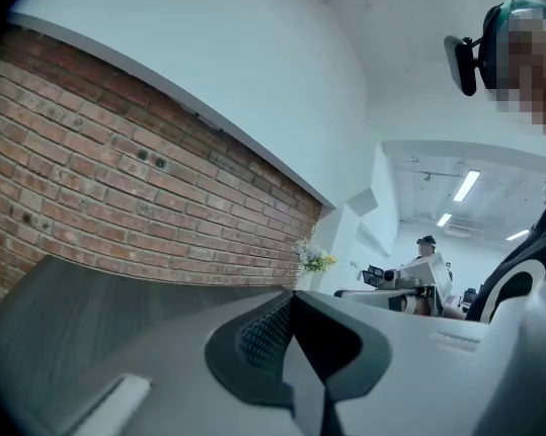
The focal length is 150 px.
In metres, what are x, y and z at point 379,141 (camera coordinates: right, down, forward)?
(0.881, -0.665, 1.028)

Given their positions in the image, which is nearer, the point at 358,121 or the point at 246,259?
the point at 246,259

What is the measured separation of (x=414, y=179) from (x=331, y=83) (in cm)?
318.4

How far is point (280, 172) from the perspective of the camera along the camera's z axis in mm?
853

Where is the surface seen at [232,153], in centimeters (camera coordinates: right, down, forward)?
(-18.6, -29.1, 65.8)

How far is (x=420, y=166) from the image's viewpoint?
204.0 centimetres

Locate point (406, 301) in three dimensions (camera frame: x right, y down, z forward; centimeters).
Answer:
(16.4, 10.7, 13.3)

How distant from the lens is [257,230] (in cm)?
82.8

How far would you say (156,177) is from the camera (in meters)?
0.488

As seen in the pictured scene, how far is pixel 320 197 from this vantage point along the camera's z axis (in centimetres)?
97.3

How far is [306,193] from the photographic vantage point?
1032 mm

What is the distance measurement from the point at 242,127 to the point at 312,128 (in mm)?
433

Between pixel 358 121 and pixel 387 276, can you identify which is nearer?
pixel 387 276

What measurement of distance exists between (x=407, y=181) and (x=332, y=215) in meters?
3.128

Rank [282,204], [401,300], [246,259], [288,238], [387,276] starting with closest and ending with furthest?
1. [401,300]
2. [387,276]
3. [246,259]
4. [282,204]
5. [288,238]

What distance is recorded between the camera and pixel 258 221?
2.693ft

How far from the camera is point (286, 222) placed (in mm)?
957

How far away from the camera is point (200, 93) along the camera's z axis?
0.402m

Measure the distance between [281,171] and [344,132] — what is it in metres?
0.648

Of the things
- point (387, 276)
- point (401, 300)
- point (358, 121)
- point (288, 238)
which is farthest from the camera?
point (358, 121)

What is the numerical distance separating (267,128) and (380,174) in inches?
41.28

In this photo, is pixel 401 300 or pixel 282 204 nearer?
pixel 401 300

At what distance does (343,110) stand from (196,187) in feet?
3.688
